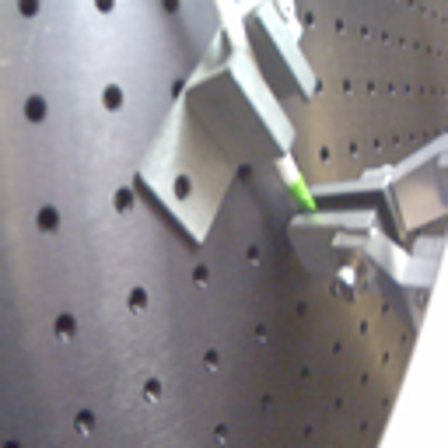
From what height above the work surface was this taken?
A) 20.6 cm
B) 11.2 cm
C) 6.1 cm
B) 11.2 cm

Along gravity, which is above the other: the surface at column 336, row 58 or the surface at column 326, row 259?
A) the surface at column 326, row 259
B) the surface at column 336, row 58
A) the surface at column 326, row 259

